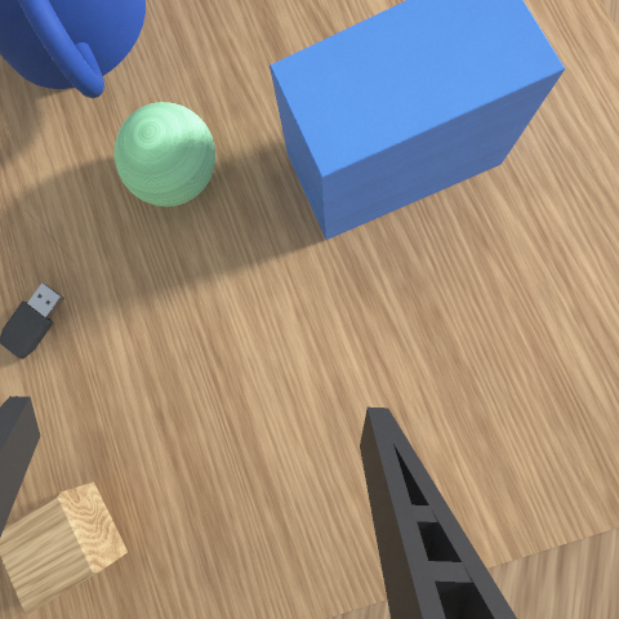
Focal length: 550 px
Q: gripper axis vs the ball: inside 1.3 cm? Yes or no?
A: no
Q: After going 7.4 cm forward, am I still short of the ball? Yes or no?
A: yes
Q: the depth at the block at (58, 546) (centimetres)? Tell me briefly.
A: Around 20.6 cm.
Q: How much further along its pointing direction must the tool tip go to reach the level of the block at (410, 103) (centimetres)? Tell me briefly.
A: Roughly 9.4 cm ahead of the tips.
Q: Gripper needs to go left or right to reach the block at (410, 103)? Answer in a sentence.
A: I'd say right.
